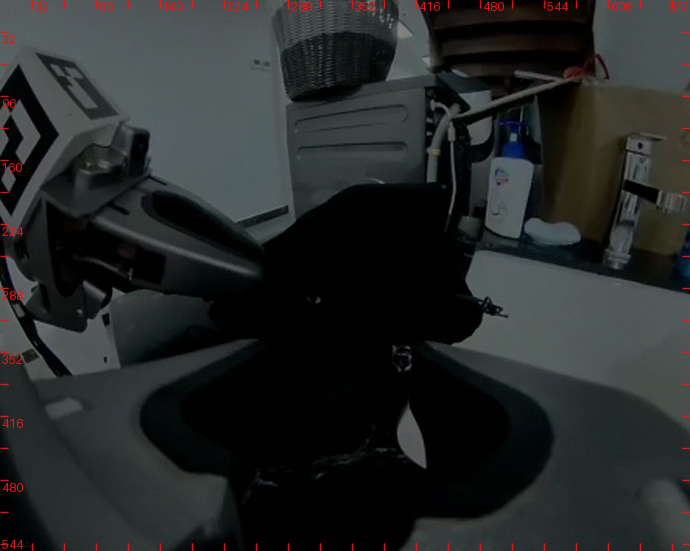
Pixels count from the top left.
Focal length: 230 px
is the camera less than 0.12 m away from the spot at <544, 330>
nope
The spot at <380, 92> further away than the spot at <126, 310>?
yep
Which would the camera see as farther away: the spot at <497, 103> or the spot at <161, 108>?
the spot at <161, 108>
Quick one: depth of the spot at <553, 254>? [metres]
around 0.272 m
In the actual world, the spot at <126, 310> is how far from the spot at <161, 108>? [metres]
around 1.834 m
